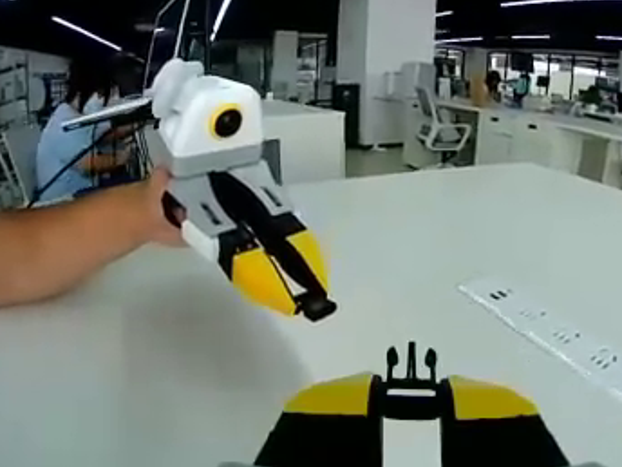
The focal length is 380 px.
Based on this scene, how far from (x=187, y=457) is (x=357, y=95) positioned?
4809 millimetres

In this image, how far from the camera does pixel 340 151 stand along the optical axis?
217.8 centimetres

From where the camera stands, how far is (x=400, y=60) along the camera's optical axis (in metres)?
4.371

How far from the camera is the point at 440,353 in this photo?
270mm

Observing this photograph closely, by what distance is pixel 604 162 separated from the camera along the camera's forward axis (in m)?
2.218

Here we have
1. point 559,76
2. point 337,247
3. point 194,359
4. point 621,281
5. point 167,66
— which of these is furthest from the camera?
point 559,76

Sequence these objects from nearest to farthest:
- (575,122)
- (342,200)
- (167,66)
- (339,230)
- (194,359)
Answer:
(167,66) → (194,359) → (339,230) → (342,200) → (575,122)

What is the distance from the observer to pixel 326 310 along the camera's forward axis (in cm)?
22.3

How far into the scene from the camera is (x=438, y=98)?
3511 millimetres

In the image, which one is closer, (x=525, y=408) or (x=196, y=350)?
(x=525, y=408)

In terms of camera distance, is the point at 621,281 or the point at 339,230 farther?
the point at 339,230

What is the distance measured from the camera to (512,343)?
0.876 feet

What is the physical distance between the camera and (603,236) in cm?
42.9

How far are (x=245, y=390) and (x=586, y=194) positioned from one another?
714 mm

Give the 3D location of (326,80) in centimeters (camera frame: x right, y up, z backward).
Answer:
(14.3, 212.7, -507.4)

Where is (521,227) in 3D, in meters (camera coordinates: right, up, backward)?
(0.295, 0.007, -0.481)

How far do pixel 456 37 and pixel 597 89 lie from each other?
212.6cm

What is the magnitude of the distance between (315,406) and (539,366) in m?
0.227

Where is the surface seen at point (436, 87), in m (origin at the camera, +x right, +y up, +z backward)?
(1.279, 1.555, -3.682)

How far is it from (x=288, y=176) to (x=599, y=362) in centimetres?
199.4

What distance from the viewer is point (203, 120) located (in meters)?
0.254

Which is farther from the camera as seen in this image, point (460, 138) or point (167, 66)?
point (460, 138)

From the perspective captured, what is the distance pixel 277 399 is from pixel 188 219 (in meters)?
0.132
